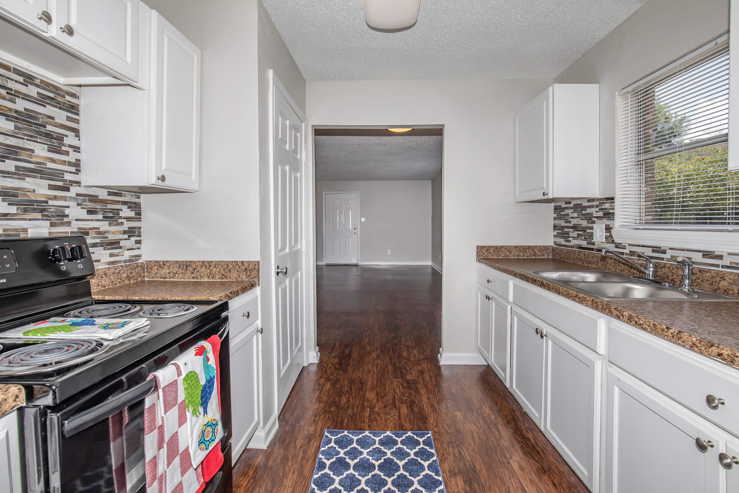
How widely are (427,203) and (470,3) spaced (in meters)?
8.06

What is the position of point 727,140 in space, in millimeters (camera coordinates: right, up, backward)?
(1440, 426, -1512)

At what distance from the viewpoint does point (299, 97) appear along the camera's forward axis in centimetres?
290

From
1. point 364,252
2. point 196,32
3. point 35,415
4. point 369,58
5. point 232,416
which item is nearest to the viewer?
point 35,415

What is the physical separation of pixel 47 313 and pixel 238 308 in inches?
26.1

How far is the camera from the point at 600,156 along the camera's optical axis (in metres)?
2.46

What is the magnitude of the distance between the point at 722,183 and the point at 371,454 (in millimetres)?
2072

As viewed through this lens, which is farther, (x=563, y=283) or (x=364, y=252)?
(x=364, y=252)

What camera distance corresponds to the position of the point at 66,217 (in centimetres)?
158

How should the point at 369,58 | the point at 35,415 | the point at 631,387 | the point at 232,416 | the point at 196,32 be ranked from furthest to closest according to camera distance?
the point at 369,58 > the point at 196,32 > the point at 232,416 > the point at 631,387 > the point at 35,415

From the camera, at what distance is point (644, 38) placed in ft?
6.81

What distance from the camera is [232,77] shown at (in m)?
1.94

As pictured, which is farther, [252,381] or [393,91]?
[393,91]

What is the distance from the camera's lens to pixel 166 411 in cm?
107

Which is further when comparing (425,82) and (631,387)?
(425,82)

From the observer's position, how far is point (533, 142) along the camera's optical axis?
2705 mm

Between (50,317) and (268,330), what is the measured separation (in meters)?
1.01

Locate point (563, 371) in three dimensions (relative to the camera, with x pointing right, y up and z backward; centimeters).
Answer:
(90, -58, -173)

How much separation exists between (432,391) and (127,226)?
2167 millimetres

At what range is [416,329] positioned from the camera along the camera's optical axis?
13.6 feet

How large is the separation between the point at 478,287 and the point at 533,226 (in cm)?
69

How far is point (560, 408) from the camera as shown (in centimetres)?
177

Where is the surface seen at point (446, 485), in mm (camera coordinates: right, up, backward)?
(350, -1088, -1715)
